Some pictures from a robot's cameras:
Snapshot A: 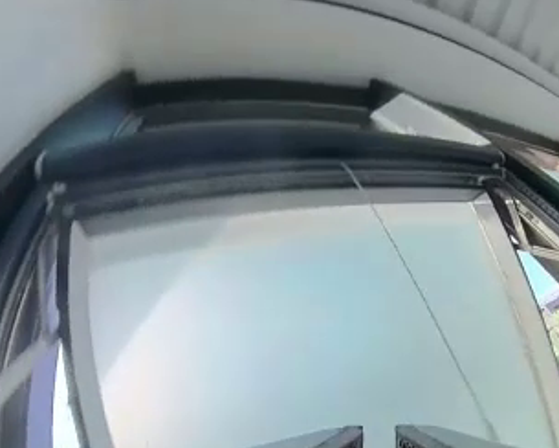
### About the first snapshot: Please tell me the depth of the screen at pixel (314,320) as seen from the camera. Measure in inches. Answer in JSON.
{"estimate_in": 15.1}

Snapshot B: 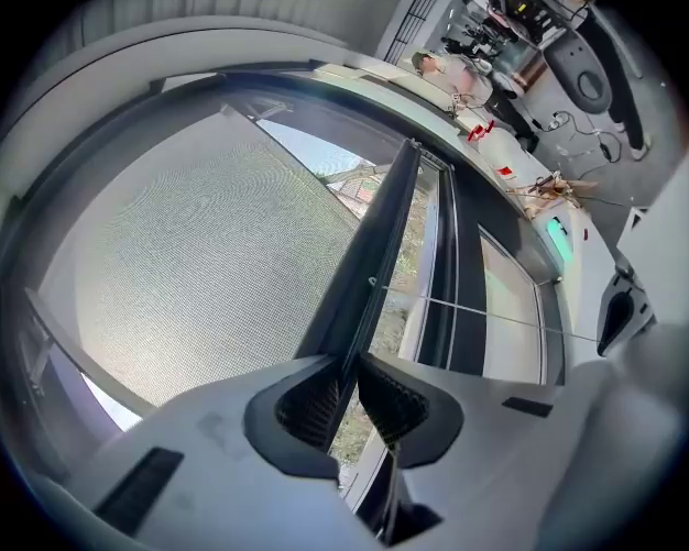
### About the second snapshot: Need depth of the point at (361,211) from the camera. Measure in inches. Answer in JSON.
{"estimate_in": 22.8}

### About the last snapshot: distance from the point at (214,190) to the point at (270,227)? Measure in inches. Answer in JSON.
{"estimate_in": 7.3}

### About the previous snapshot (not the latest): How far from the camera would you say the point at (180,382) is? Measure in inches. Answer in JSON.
{"estimate_in": 12.8}

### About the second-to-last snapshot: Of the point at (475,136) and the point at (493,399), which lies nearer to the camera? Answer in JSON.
{"estimate": "point at (493,399)"}

